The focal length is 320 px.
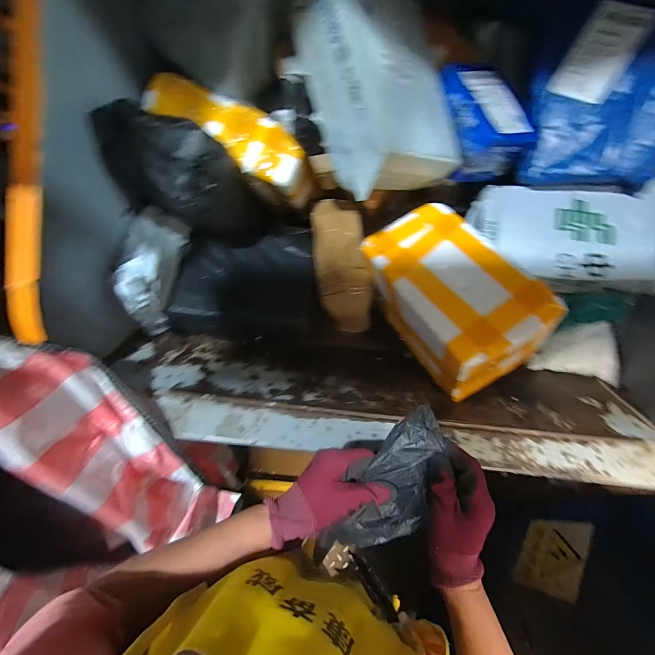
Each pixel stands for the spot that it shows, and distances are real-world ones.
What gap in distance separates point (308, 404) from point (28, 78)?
574 mm

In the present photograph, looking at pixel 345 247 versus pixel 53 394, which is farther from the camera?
pixel 345 247

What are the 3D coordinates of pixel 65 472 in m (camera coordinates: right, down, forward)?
(-0.351, 0.194, 0.428)

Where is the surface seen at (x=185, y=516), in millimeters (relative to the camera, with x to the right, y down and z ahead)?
(-257, 342, 580)

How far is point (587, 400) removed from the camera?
1.936 feet

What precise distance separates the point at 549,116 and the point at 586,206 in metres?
0.163

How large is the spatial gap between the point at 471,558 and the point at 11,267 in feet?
2.159

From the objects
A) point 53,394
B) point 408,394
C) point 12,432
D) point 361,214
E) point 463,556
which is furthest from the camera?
point 361,214

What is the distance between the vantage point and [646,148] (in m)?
0.489

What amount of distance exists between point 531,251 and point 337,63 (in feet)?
1.444

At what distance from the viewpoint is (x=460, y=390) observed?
0.516 m

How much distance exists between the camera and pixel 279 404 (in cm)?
53.3

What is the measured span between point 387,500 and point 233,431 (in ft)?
0.875

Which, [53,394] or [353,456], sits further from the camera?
[53,394]

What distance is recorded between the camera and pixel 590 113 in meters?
0.512

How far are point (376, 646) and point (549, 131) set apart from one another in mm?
719

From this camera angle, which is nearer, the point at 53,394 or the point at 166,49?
the point at 53,394

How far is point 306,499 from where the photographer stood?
326mm

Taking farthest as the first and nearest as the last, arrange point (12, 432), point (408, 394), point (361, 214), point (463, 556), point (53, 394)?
point (361, 214)
point (408, 394)
point (53, 394)
point (12, 432)
point (463, 556)

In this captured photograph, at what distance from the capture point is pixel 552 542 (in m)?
0.686

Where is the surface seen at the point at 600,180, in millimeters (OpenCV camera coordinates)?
(453, -244, 530)

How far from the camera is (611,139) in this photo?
0.503 metres

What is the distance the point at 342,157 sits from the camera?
48.1 cm
